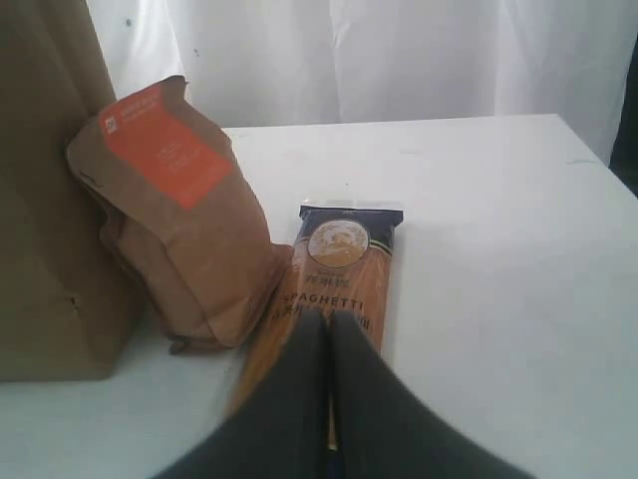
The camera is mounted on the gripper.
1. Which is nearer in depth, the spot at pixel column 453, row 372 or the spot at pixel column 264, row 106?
The spot at pixel column 453, row 372.
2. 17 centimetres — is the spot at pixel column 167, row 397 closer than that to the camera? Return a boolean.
False
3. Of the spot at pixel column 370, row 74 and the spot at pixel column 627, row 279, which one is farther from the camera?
The spot at pixel column 370, row 74.
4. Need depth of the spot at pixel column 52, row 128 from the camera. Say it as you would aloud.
Thirty centimetres.
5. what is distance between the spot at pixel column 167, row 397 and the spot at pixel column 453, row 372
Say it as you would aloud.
Twenty centimetres.
